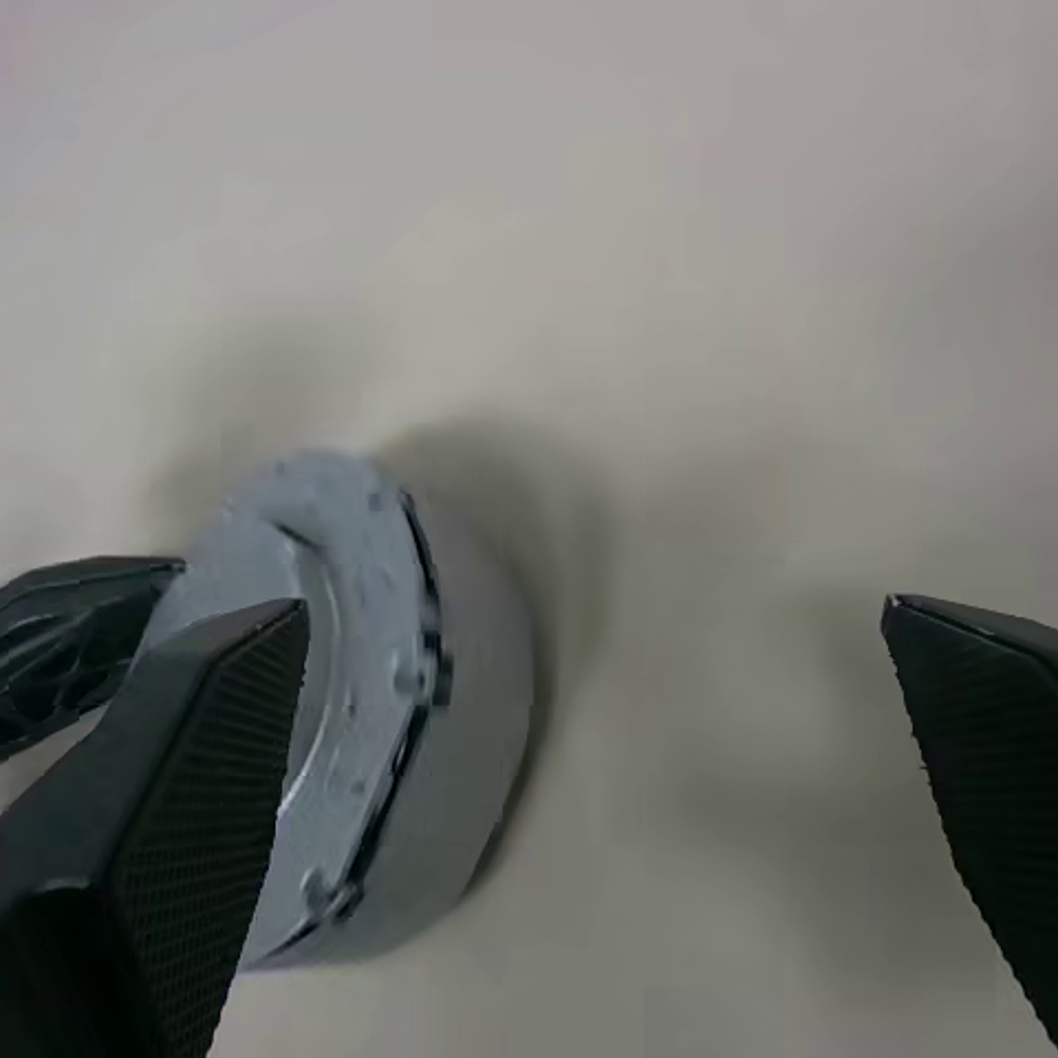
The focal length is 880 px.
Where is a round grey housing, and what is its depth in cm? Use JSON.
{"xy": [417, 693], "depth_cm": 12.4}
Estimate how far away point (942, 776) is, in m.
0.09
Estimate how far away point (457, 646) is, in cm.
13.2
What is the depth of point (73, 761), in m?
0.07
